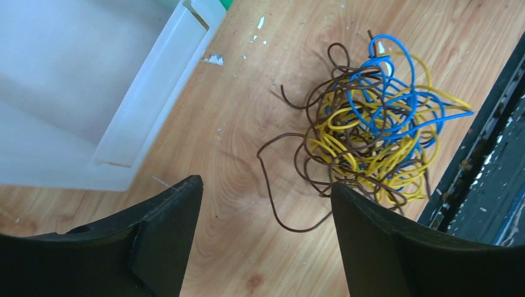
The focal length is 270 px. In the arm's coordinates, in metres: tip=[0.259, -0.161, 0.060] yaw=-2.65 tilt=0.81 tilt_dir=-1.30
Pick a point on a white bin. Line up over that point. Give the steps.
White bin: pixel (101, 55)
Spot straight below the gripper: (250, 169)
Offset right in the picture ≈ -0.098 m
Offset up in the picture ≈ 0.074 m
Picture right, in the arm's axes = (cos(yaw), sin(yaw)) = (cos(-2.65), sin(-2.65)) = (-0.882, -0.472)
Picture up, in the arm's axes = (-sin(yaw), cos(yaw)) = (0.472, -0.882)
Move = offset right × picture right + offset up × picture up = -0.098 × (-0.882, -0.472) + 0.074 × (0.472, -0.882) = (0.121, -0.019) m
Target = tip + move = (0.259, -0.161) + (0.121, -0.019) = (0.380, -0.180) m
Distance to move = √(0.121² + (-0.019)²) = 0.122 m
Lined up before moving (within 0.02 m)? 0.122 ≥ 0.02, so no
